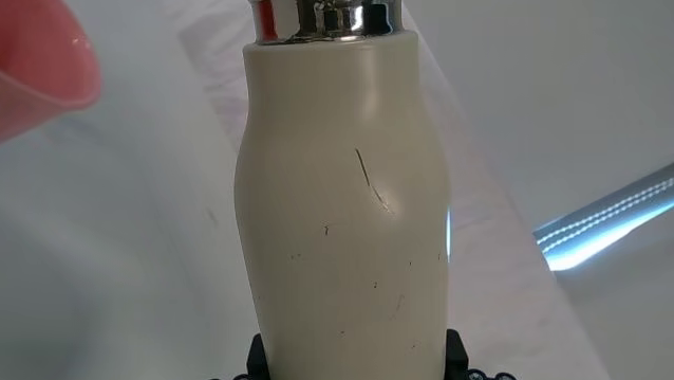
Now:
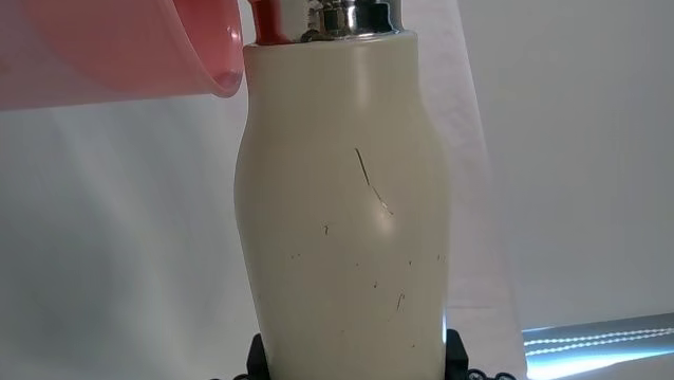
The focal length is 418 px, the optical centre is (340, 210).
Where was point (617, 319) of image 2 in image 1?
[624, 185]
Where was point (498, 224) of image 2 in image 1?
[471, 136]
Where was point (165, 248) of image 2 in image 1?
[132, 265]
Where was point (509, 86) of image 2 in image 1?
out of view
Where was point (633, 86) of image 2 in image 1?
out of view
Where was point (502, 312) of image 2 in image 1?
[502, 217]
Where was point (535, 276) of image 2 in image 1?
[531, 173]
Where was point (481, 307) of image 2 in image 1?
[481, 219]
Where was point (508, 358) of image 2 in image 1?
[522, 257]
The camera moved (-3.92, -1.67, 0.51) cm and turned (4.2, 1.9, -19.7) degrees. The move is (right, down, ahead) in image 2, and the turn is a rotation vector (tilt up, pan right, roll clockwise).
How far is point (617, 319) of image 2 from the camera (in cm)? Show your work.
Same point in image 1: (624, 185)
Lens distortion: small
Without the rotation = (624, 185) rotated by (-4.2, -1.9, 19.7) degrees = (593, 309)
Shift in x = 593 − 617 = -24 px
Pixels from centre = 593 − 340 = 253 px
Depth = (focal length × move right − pixels from centre × move ahead) / shift = (418 × (-3.92) − 253 × 0.51) / (-24) = (-1638.56 − 129.03) / (-24) = -1767.59 / (-24) = 73.6 cm
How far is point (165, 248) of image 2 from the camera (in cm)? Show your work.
Same point in image 1: (132, 265)
Lens distortion: small
Without the rotation = (132, 265) rotated by (-4.2, -1.9, 19.7) degrees = (101, 219)
Shift in x = 101 − 165 = -64 px
Pixels from centre = 101 − 340 = -239 px
Depth = (focal length × move right − pixels from centre × move ahead) / shift = (418 × (-3.92) − (-239) × 0.51) / (-64) = (-1638.56 − (-121.89)) / (-64) = -1516.67 / (-64) = 23.7 cm
